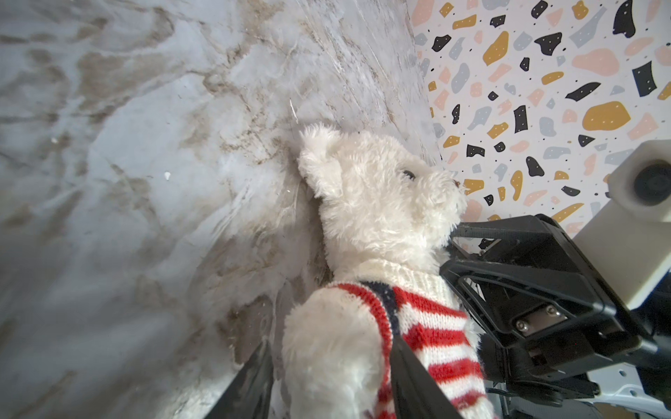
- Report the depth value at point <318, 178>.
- Approx. 159 millimetres
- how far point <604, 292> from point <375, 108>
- Approx. 273 millimetres
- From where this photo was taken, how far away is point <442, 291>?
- Approx. 146 millimetres
